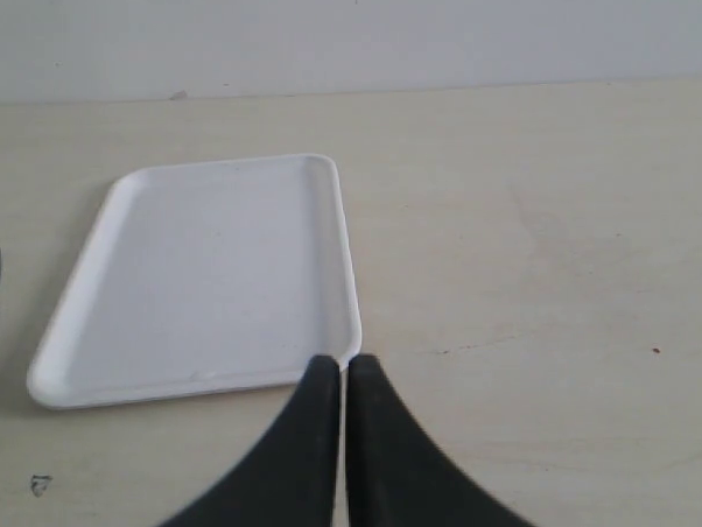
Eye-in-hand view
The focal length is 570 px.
How far away does point <145, 372> sit from the point where this was shot? Use a full sentence.
Relative to the camera, point <145, 372> sits at a depth of 0.346 m.
How far away does point <173, 403> sit from the point where this was shot? Use a full sentence.
Relative to the camera, point <173, 403> sits at a depth of 0.329 m.
How far away does point <662, 507> sit from the point where this was shot? Use a full sentence.
Relative to the camera, point <662, 507> sits at a depth of 0.265 m.
How far away does point <533, 384> sit from the point where this was shot? Use a full sentence.
Relative to the camera, point <533, 384> sits at a depth of 0.323 m.
How far away does point <147, 457> sit from the point where this was shot? Use a full sentence.
Relative to the camera, point <147, 457> sits at a depth of 0.304 m.
